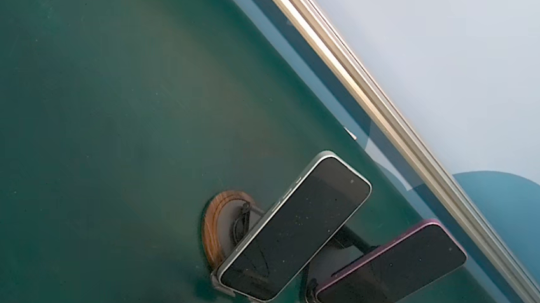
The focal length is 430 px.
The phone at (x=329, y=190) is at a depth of 351 mm.
